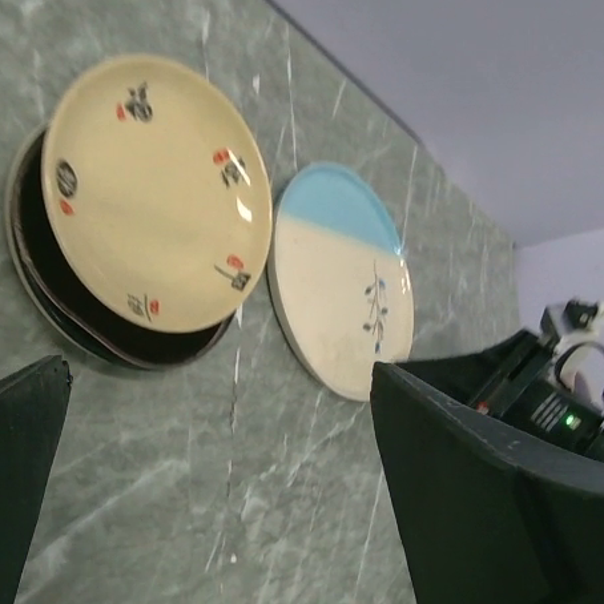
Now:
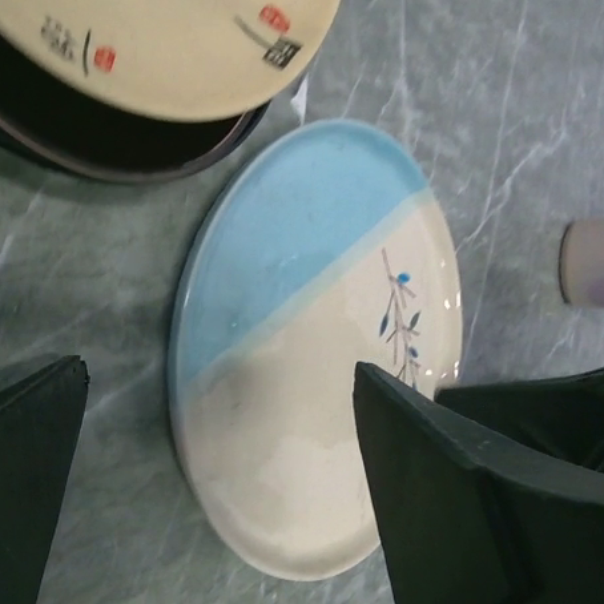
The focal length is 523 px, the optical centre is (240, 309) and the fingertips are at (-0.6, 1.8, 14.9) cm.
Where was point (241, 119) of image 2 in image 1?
[222, 323]
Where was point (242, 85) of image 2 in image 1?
[222, 304]
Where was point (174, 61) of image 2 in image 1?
[186, 298]
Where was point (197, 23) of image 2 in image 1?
[196, 273]
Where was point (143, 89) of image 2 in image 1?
[174, 319]
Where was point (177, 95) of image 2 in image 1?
[191, 317]
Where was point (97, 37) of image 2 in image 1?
[149, 297]
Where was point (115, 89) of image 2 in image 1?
[161, 323]
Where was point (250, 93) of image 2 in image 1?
[227, 307]
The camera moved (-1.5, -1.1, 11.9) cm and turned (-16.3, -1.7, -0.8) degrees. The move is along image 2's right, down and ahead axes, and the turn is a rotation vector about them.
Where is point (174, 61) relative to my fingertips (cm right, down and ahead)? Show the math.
Same point in image 1: (186, 298)
Lens distortion: small
Corrected for the turn = (186, 298) rotated by (16.3, 1.7, 0.8) degrees = (201, 144)
Parallax in y = 144 - 61 = 83 px
Pixels from centre = 144 - 309 = -165 px
Depth = (focal length * move down - pixels from centre * move ahead) / parallax = (523 * (-1.1) - (-165) * 11.9) / 83 = (-575.3 - (-1963.5)) / 83 = 1388.2 / 83 = 16.7 cm
Right of the camera = (x - centre x) * depth / focal length = (174 - 240) * 16.7 / 523 = -2.1 cm
Down from the camera = (y - centre y) * depth / focal length = (61 - 309) * 16.7 / 523 = -7.9 cm
From the fingertips = (right, down, depth) - fingertips = (-2.1, -7.9, 16.7) - (-0.6, 1.8, 14.9) = (-1.5, -9.7, 1.8) cm
Between the fingers? no
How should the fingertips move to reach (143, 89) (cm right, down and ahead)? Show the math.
Same point in image 1: (174, 319)
Lens distortion: small
Corrected for the turn = (174, 319) rotated by (16.3, 1.7, 0.8) degrees = (189, 166)
Parallax in y = 166 - 89 = 77 px
Pixels from centre = 166 - 309 = -143 px
Depth = (focal length * move down - pixels from centre * move ahead) / parallax = (523 * (-1.1) - (-143) * 11.9) / 77 = (-575.3 - (-1701.7)) / 77 = 1126.4 / 77 = 14.6 cm
Right of the camera = (x - centre x) * depth / focal length = (143 - 240) * 14.6 / 523 = -2.7 cm
Down from the camera = (y - centre y) * depth / focal length = (89 - 309) * 14.6 / 523 = -6.1 cm
From the fingertips = (right, down, depth) - fingertips = (-2.7, -6.1, 14.6) - (-0.6, 1.8, 14.9) = (-2.1, -7.9, -0.3) cm
Between the fingers? no
